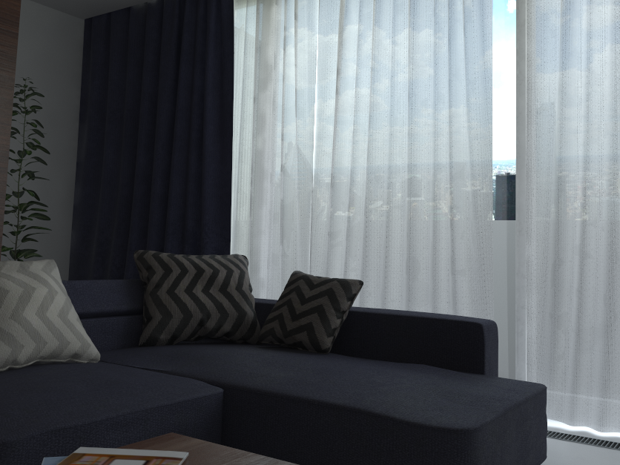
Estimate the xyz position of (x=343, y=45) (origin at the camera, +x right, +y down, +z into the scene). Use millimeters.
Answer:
(199, -1101, 3793)

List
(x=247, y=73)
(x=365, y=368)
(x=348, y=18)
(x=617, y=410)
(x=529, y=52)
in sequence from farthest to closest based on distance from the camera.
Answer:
1. (x=247, y=73)
2. (x=348, y=18)
3. (x=529, y=52)
4. (x=617, y=410)
5. (x=365, y=368)

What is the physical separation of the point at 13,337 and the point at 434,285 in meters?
2.04

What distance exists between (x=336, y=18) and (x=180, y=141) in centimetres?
137

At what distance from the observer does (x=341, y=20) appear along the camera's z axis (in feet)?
12.5

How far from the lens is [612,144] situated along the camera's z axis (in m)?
2.91

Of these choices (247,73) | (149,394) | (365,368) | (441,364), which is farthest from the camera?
(247,73)

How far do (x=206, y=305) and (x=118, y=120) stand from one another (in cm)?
237

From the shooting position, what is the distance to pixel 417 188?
3.53 metres

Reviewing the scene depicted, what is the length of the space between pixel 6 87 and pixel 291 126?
64.3 inches

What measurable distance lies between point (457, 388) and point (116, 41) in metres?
3.85

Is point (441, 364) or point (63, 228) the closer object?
point (441, 364)

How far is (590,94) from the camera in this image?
300 centimetres

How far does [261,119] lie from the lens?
13.7 feet

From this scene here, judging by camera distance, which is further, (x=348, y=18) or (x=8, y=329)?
(x=348, y=18)

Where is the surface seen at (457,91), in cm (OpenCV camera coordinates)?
(79, -75, 343)

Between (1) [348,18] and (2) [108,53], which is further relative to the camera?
(2) [108,53]

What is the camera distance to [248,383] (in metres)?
2.28

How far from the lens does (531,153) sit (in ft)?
10.3

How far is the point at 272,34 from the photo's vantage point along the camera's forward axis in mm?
4220

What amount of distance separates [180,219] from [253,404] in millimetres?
2444

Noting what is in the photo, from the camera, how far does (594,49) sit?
3.01 m

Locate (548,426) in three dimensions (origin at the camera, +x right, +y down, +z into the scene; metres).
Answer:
(1.09, 0.88, 3.05)
